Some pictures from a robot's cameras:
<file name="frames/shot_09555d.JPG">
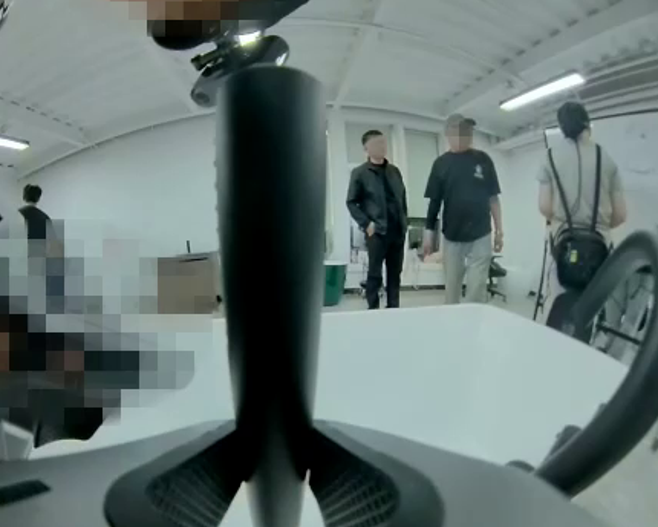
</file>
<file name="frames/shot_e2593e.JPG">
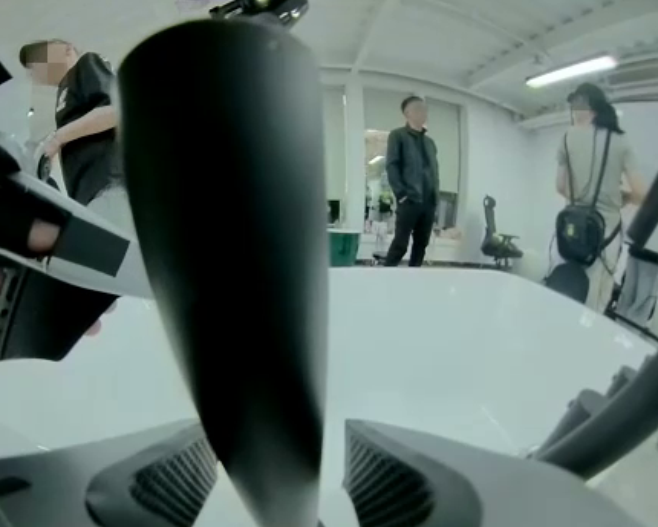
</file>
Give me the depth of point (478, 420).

64.6 cm

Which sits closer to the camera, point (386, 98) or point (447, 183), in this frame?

Point (386, 98)

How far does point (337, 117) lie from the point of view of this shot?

293.2 cm

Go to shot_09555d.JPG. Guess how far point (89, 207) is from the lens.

222.2 cm

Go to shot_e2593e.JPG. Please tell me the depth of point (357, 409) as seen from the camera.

68.4 cm

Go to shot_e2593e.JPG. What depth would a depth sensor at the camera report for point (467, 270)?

79.9 cm

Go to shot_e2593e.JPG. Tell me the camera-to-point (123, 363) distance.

54.2 cm

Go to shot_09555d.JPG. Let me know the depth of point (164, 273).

221.8 cm

